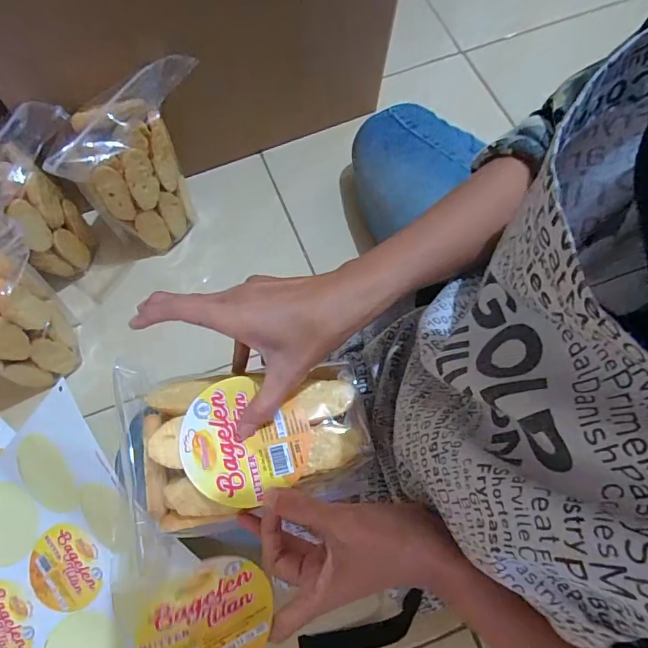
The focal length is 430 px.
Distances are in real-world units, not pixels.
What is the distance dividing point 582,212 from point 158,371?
0.55 metres

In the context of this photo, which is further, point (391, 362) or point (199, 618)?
point (391, 362)

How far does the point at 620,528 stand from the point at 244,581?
245 millimetres

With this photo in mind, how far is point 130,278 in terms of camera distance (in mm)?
619

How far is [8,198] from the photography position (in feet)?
1.51

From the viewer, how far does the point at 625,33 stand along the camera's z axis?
87.8 centimetres

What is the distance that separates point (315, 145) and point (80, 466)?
0.59 m

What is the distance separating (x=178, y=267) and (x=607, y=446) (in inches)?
23.11

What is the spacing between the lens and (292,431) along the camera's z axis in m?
0.32

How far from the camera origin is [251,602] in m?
0.28

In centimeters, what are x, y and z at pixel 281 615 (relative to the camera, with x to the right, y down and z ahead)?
(-2.9, 19.4, 26.9)

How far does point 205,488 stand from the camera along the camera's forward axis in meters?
0.30

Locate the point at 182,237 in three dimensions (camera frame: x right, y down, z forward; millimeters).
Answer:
(-214, -128, 646)

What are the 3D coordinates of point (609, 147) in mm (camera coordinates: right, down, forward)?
(117, -72, 204)

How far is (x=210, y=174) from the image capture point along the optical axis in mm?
702

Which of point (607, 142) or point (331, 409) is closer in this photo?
point (607, 142)

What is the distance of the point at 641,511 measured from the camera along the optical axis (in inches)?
6.53

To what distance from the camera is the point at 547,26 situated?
2.852 ft

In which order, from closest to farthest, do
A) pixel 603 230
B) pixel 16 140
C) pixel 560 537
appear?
pixel 560 537 < pixel 603 230 < pixel 16 140

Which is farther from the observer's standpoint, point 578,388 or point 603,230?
point 603,230

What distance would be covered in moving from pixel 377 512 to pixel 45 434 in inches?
15.83

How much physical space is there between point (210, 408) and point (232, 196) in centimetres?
46.4

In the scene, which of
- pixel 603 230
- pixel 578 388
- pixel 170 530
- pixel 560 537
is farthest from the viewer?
pixel 170 530
